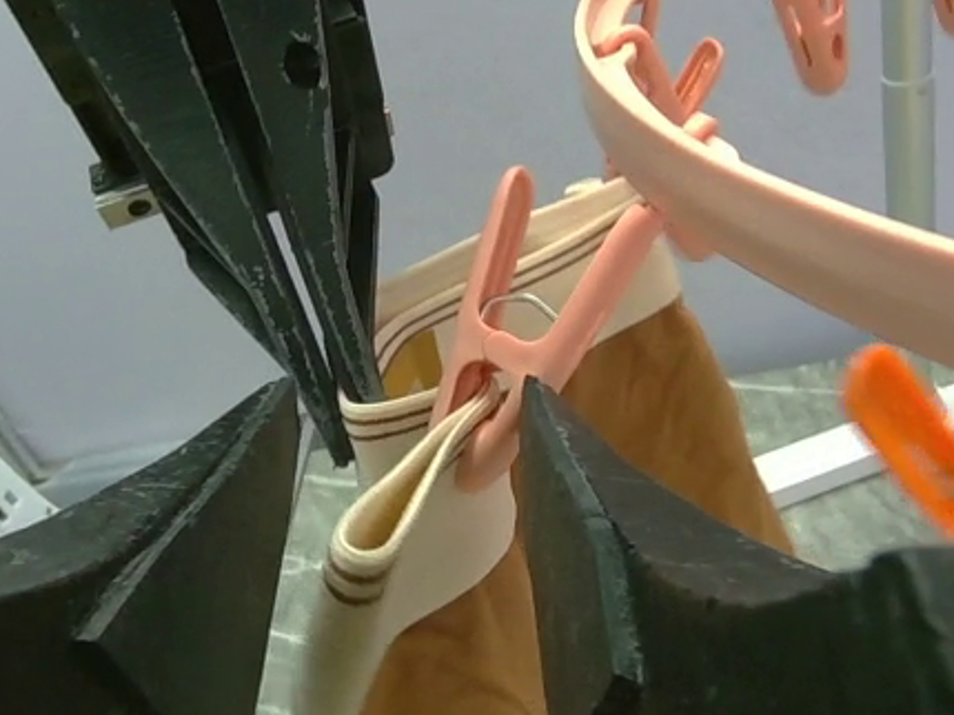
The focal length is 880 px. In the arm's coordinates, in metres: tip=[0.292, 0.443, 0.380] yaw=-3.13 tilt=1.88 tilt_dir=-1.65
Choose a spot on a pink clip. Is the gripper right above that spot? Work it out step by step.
Pink clip: pixel (486, 351)
Spot straight below the gripper: (452, 522)
Gap right in the picture ~ 0.013 m
Gap up in the picture ~ 0.022 m
Picture right, in the arm's axes = (cos(yaw), sin(yaw)) = (cos(-3.13), sin(-3.13)) = (-1.000, -0.012)
Picture up, in the arm's axes = (-sin(yaw), cos(yaw)) = (0.012, -1.000)
Move = gap right * picture right + gap up * picture up = 0.013 * (-1.000, -0.012) + 0.022 * (0.012, -1.000) = (-0.013, -0.022) m
Goal = tip + move = (0.292, 0.443) + (-0.013, -0.022) = (0.279, 0.421) m
Length of the move = sqrt((-0.013)**2 + (-0.022)**2) = 0.026 m
Lined up (within 0.02 m)? 0.026 >= 0.02, so no
